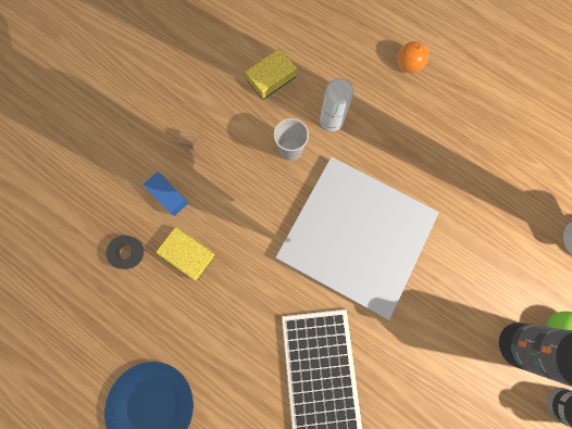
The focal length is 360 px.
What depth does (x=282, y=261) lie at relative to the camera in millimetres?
721

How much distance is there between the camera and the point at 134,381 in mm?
688

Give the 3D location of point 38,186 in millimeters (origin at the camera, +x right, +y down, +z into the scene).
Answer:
(-523, -61, 772)

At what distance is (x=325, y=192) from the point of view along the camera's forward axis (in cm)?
74.9

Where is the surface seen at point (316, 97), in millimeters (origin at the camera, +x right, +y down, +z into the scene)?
(72, -271, 816)

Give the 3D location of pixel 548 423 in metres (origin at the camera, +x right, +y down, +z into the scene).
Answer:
(0.507, 0.402, 0.682)

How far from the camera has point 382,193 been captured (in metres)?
0.749

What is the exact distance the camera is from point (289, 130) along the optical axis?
2.468ft

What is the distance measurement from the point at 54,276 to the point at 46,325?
0.309ft

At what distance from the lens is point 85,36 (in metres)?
0.844

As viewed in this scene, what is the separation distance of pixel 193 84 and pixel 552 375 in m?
0.893

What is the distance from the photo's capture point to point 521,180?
778mm

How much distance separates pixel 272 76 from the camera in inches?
30.92

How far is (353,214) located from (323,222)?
6.6cm

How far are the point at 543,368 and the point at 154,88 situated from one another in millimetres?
940

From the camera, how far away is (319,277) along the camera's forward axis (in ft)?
2.344
